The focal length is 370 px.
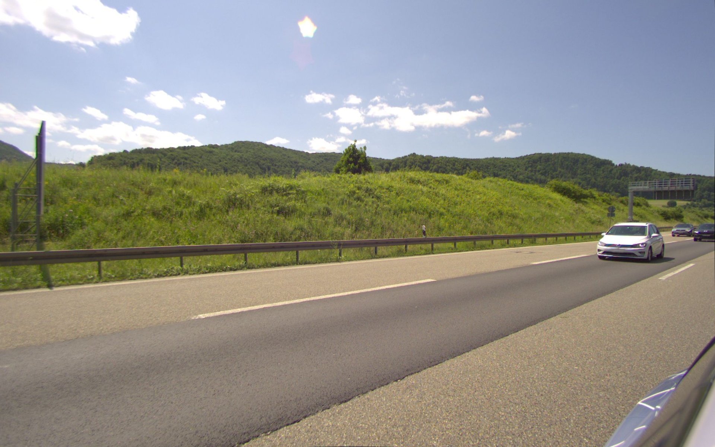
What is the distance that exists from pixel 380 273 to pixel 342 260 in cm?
360

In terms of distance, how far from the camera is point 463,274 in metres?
10.3

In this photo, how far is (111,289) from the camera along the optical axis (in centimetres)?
802

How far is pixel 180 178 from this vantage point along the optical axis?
17.6 m

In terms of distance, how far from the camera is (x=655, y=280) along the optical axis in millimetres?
9533

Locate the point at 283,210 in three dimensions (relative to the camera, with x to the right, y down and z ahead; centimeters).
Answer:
(-347, -44, 1839)

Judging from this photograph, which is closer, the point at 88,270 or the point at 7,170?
the point at 88,270

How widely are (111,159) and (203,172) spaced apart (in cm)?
413

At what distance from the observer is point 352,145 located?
4293 centimetres

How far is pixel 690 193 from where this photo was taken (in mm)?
62690

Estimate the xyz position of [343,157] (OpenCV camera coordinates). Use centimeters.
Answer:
(-106, -692, 4310)

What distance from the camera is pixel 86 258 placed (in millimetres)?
9294

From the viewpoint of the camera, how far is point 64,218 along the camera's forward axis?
1247cm

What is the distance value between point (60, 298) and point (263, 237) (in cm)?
857

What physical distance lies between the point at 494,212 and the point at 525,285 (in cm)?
2435

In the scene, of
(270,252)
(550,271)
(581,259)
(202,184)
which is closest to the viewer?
(550,271)

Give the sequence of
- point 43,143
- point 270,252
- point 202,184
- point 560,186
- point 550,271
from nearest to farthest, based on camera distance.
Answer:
point 43,143
point 550,271
point 270,252
point 202,184
point 560,186

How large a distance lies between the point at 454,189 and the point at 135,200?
2499 cm

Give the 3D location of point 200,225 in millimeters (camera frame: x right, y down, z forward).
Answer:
(-5893, 252, 14268)

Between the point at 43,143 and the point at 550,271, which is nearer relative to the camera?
the point at 43,143

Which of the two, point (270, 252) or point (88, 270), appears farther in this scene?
point (270, 252)

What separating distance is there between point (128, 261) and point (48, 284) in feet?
7.18

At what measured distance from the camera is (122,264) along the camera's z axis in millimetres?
10303
